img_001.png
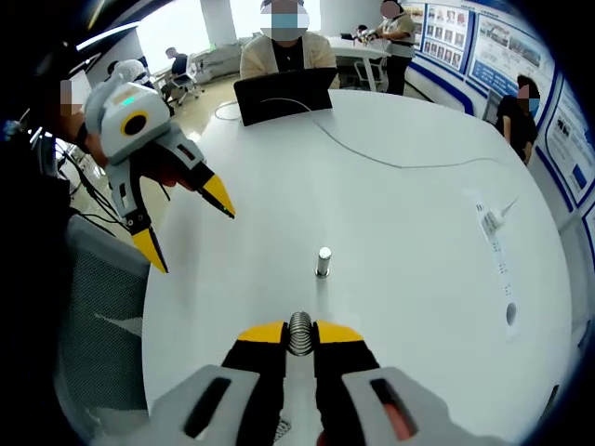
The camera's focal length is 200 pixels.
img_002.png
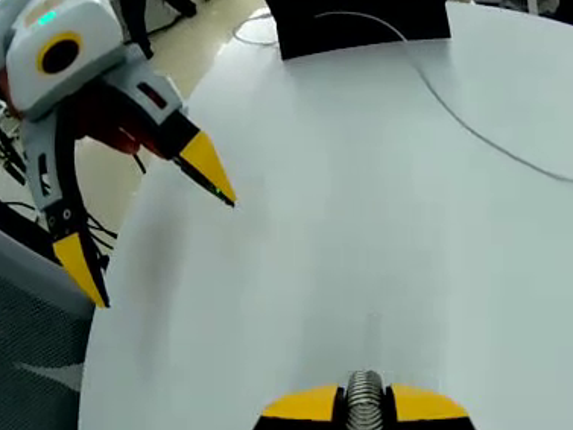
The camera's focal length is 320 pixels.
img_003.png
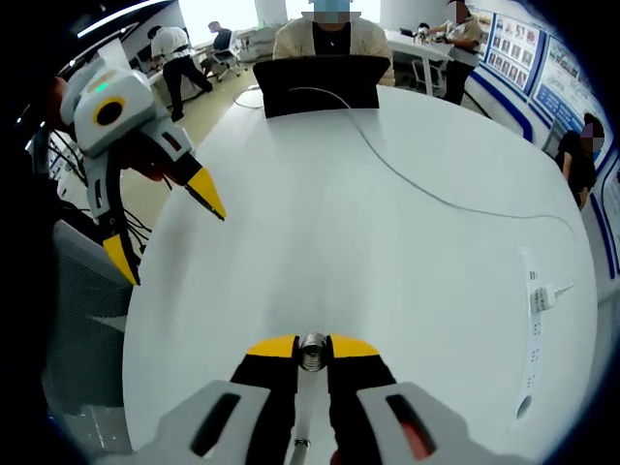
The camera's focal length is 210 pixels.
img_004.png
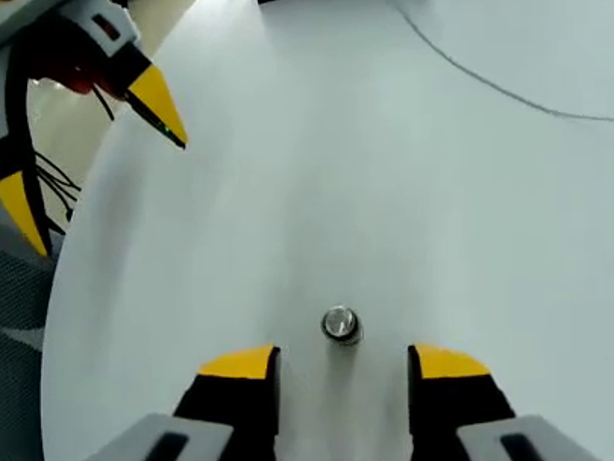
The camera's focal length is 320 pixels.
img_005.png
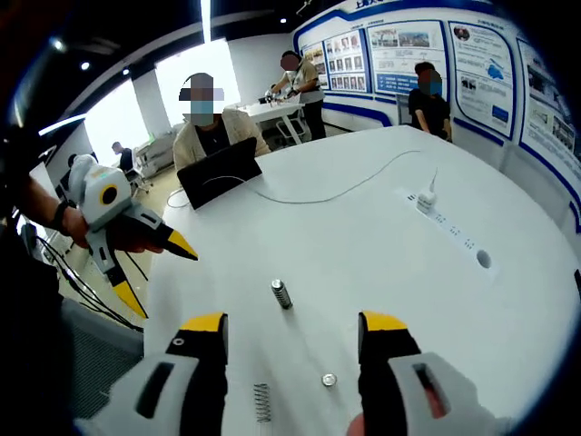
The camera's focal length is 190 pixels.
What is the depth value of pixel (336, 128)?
3.183 metres
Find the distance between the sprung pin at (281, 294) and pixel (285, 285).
0.055 metres
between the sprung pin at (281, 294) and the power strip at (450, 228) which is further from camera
the power strip
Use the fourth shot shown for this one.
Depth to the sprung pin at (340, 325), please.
0.120 metres
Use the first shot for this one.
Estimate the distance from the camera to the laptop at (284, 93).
0.368 metres
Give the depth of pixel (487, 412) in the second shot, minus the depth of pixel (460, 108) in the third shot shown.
-0.216 metres
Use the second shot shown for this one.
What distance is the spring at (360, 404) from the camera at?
0.098 metres
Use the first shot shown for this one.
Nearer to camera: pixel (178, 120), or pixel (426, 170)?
pixel (426, 170)
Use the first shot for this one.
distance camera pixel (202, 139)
0.401 metres
